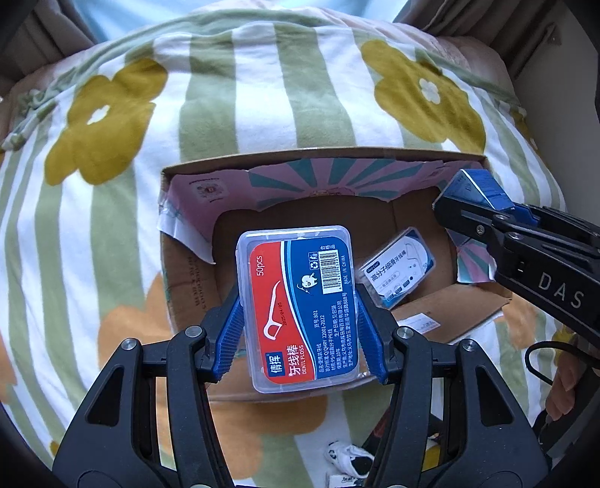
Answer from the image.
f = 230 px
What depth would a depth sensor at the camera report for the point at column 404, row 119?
28.0 centimetres
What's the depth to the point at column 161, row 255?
13.5 centimetres
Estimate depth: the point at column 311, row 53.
30.5 centimetres
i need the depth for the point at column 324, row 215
25.0 centimetres
